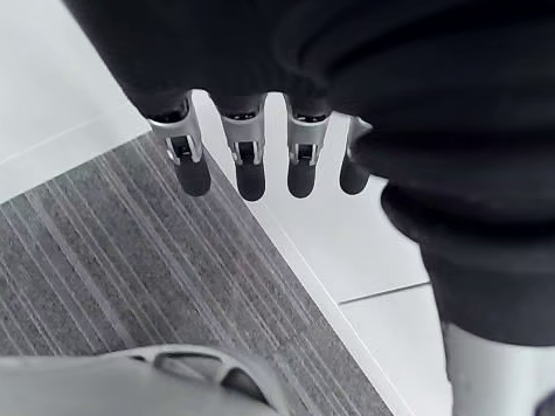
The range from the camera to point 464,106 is 5.1 centimeters.
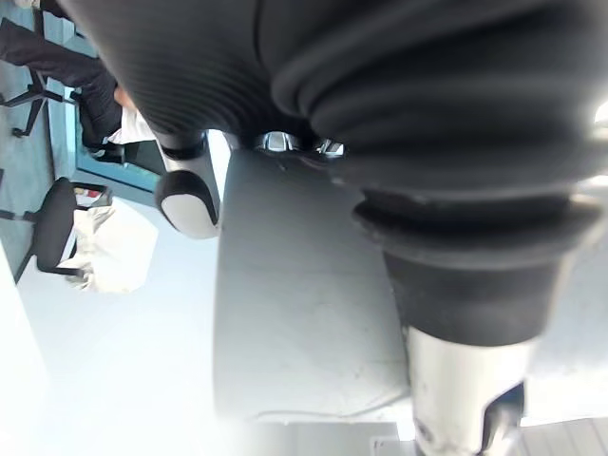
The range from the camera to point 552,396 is 7.9 centimeters.
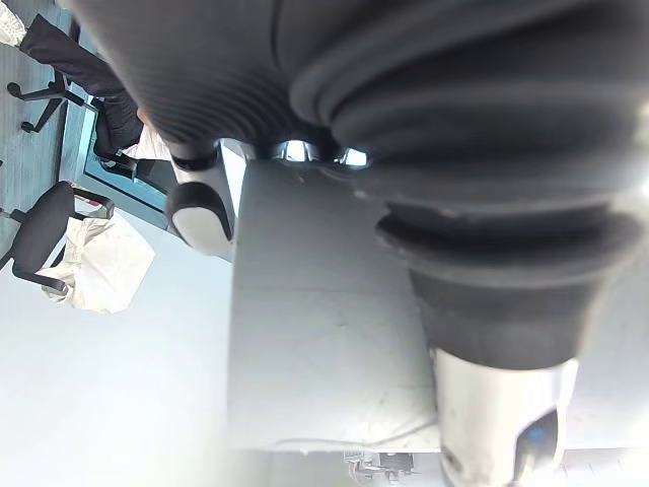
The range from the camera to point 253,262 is 7.8 centimeters.
